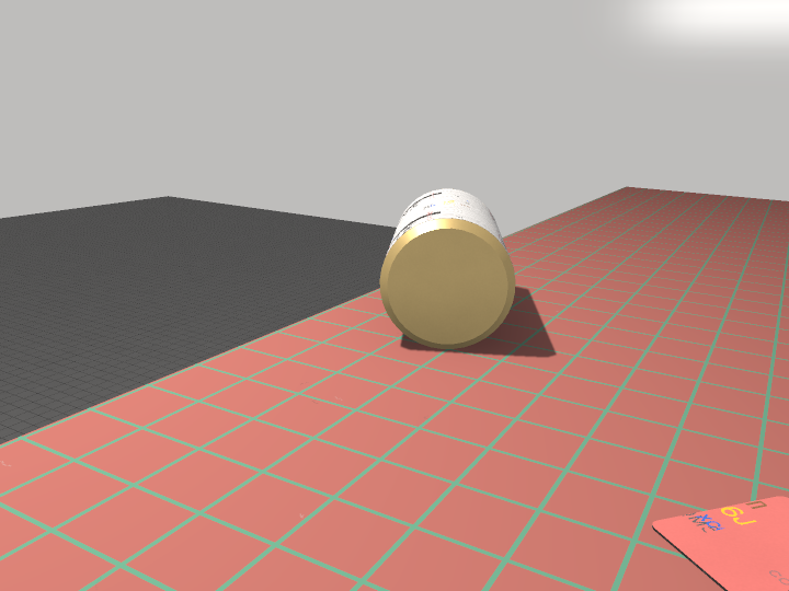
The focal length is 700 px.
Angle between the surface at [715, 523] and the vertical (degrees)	90
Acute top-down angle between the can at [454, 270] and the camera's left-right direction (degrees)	86
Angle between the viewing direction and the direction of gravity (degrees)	74
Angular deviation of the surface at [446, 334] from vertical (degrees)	0
